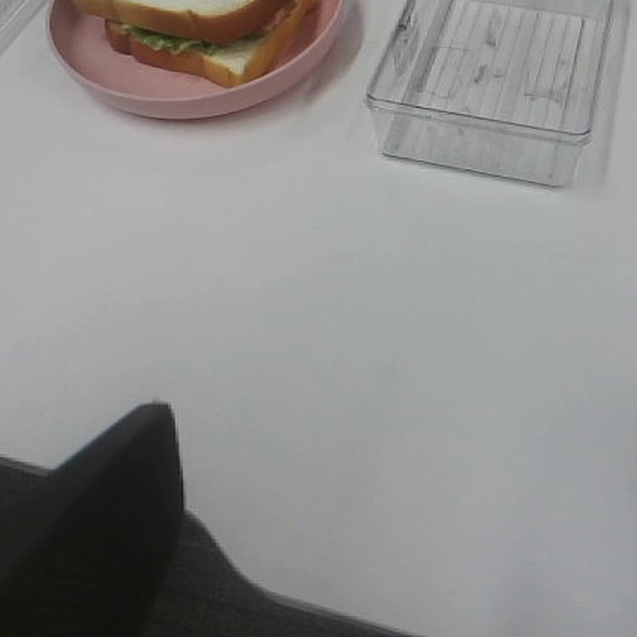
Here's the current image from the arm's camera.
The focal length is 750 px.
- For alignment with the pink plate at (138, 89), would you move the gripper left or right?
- Should be left.
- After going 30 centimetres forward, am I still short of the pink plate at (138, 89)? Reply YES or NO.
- YES
